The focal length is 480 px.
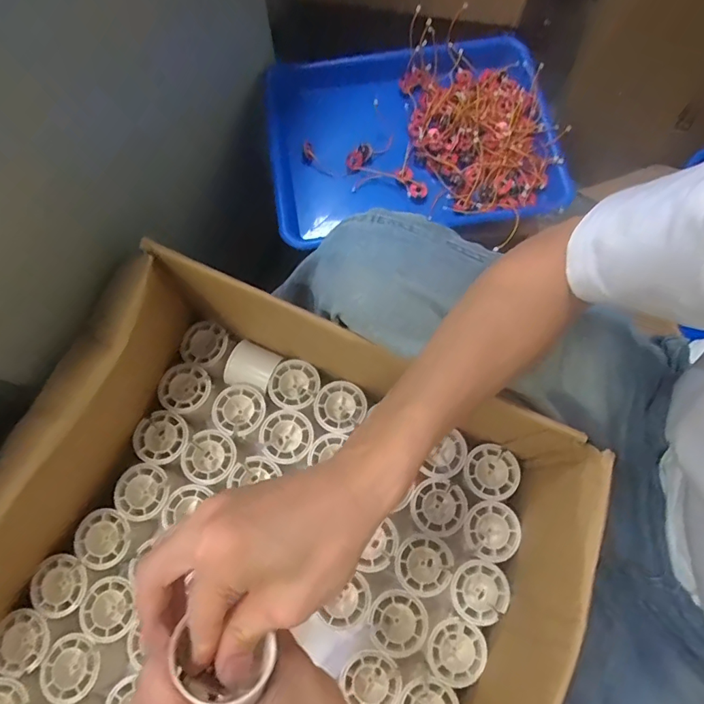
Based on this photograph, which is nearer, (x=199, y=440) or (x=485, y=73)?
(x=199, y=440)

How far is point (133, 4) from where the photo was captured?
0.534 m

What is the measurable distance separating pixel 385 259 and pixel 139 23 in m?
0.445

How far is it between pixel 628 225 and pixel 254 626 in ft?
1.008

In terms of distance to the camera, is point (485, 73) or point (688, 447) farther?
point (485, 73)

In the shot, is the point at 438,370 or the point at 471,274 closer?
the point at 438,370

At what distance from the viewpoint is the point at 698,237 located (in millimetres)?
258

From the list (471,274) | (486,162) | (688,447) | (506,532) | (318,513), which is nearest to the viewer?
(318,513)

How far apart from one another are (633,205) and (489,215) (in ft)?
0.868

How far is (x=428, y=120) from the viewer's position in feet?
1.887

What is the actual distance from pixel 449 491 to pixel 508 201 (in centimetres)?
33.3

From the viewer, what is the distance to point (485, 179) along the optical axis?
549 mm

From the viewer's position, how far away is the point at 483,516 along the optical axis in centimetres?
47.3

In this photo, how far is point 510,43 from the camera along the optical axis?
1.981 feet

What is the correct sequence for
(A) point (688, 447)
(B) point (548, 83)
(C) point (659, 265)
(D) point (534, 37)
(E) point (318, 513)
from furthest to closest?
(D) point (534, 37), (B) point (548, 83), (A) point (688, 447), (C) point (659, 265), (E) point (318, 513)

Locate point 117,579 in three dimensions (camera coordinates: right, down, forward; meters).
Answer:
(-0.229, 0.222, 0.468)

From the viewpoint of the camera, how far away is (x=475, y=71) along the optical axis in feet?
2.028

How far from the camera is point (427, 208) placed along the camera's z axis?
22.52 inches

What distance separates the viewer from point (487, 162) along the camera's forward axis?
1.832ft

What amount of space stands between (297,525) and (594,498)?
0.832 ft

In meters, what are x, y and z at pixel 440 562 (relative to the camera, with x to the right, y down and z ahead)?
(0.085, 0.203, 0.462)

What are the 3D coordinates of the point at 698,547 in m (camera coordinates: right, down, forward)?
(0.235, 0.133, 0.324)

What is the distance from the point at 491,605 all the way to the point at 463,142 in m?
0.501
